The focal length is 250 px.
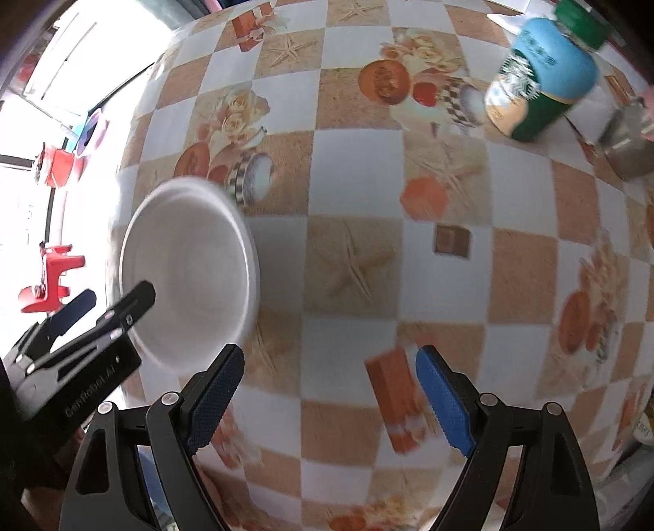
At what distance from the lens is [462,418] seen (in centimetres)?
6.0

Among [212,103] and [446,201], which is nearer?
[446,201]

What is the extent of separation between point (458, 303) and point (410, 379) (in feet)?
0.196

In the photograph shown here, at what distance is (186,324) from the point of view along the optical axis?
17.4cm

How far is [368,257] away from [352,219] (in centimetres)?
2.6

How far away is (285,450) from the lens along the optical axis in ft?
0.581

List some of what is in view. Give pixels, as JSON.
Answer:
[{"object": "metal cup", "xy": [630, 147]}]

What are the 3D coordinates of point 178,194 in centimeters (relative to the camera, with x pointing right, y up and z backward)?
(-9.7, 5.5, -13.7)

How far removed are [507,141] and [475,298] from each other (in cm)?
12.0

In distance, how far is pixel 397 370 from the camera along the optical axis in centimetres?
15.6

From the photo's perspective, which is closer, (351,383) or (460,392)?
(460,392)

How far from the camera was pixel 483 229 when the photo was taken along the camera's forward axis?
0.140 meters

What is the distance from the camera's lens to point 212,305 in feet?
0.573

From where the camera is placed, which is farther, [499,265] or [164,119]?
[164,119]

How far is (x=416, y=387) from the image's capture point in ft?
0.507

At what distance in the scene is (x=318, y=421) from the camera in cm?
16.9

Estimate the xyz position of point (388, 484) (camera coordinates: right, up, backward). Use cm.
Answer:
(5.2, -17.9, -16.1)

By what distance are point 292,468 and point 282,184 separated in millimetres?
234
